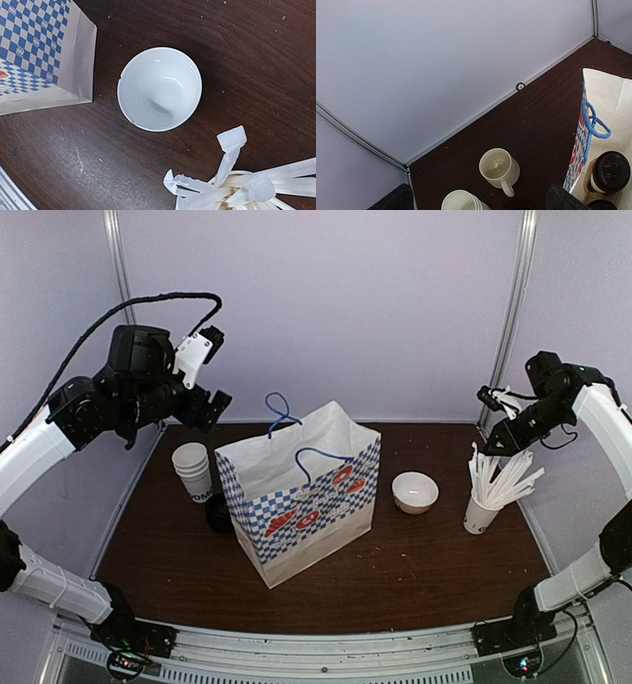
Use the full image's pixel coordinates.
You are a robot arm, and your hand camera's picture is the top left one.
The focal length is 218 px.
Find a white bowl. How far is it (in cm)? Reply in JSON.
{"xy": [159, 88], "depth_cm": 33.7}
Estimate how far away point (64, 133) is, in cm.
36.1
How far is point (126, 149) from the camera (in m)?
0.345
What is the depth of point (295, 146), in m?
0.317
